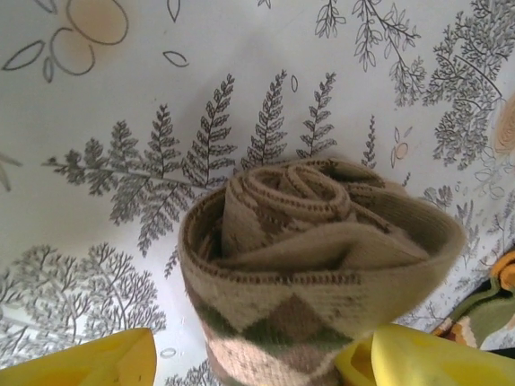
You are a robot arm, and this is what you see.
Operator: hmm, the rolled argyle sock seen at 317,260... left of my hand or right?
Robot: Right
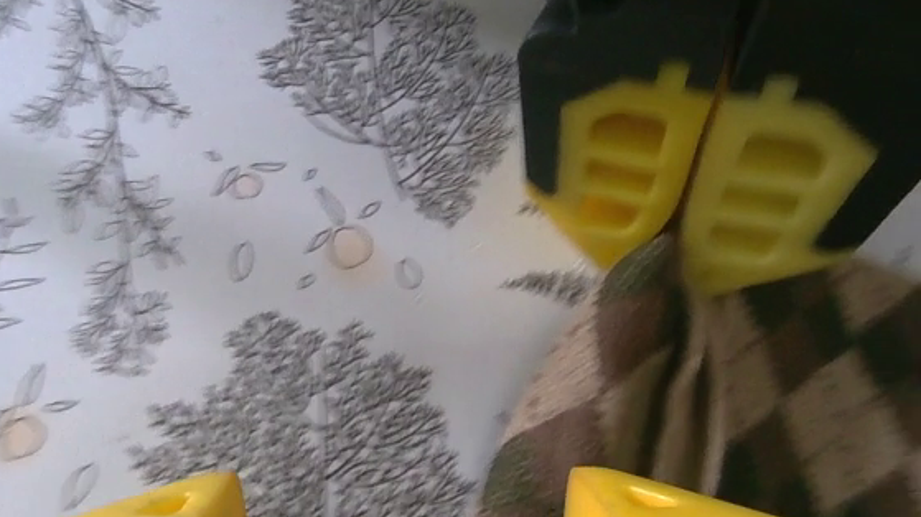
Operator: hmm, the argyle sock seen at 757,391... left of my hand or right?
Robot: Right
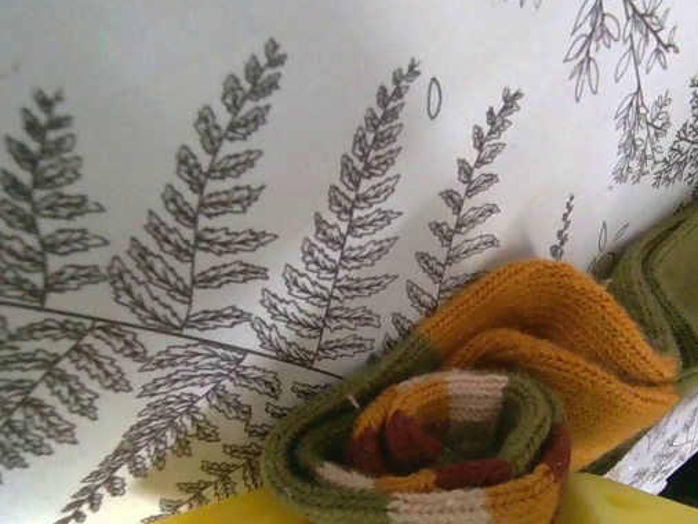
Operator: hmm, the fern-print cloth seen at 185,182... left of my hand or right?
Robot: Left
